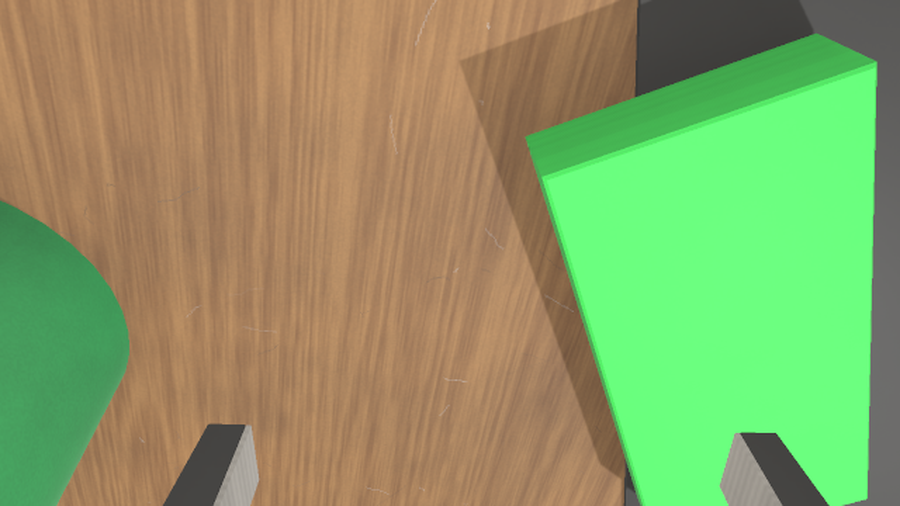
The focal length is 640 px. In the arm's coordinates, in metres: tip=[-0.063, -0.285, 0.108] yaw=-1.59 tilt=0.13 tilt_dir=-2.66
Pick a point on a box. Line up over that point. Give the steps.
Box: at (727, 264)
Where the gripper would land: (452, 186)
Offset right in the image ≈ 0.064 m
Offset up in the image ≈ -0.009 m
Image right, in the arm's axes = (cos(yaw), sin(yaw)) = (cos(-1.59), sin(-1.59)) = (-0.019, -1.000)
Image up, in the arm's axes = (-sin(yaw), cos(yaw)) = (1.000, -0.019)
Move = offset right × image right + offset up × image up = 0.064 × (-0.019, -1.000) + (-0.009) × (1.000, -0.019) = (-0.010, -0.064) m
New position = tip + move = (-0.063, -0.285) + (-0.010, -0.064) = (-0.073, -0.349) m
Distance to move = √((-0.010)² + (-0.064)²) = 0.065 m
Lined up before the move (within 0.02 m)? 0.065 ≥ 0.02, so no
